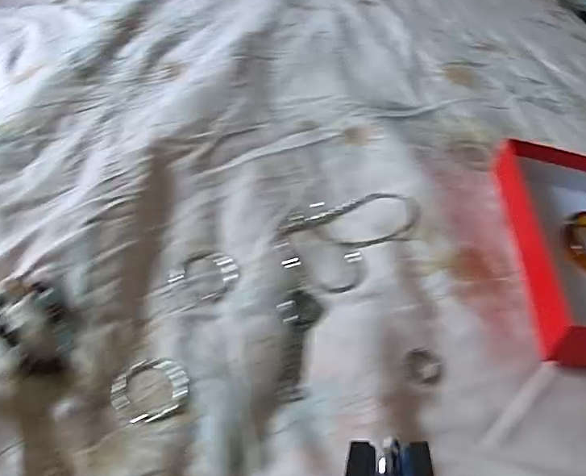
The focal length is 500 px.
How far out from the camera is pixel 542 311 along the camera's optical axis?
28.7 cm

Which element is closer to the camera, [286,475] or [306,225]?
[286,475]

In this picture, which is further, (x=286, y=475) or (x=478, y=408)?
(x=478, y=408)

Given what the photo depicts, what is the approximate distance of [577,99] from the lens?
0.594 metres

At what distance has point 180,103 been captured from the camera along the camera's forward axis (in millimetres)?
440

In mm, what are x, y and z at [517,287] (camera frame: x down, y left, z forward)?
(32, -157, 324)

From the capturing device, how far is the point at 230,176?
39.1 centimetres

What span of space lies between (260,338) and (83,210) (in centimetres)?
15.9

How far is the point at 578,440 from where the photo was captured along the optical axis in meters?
0.236

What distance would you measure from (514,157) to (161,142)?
0.931 ft

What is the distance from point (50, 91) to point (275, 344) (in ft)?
1.313

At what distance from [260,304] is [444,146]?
250mm

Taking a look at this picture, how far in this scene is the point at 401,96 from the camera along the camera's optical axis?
0.529 meters

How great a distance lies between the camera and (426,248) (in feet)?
1.115

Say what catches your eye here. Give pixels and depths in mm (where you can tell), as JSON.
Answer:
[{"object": "floral bedspread", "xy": [75, 106], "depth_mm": 479}, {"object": "watch", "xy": [297, 340], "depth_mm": 291}, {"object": "chain necklace", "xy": [357, 219]}, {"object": "small silver ring", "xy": [391, 475]}, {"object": "beaded bracelet", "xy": [31, 324]}]

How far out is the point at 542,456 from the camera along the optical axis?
23.0 centimetres

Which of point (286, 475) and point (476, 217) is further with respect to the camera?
point (476, 217)

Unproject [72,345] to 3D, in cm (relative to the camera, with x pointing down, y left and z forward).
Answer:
(5.7, 13.2, 26.8)
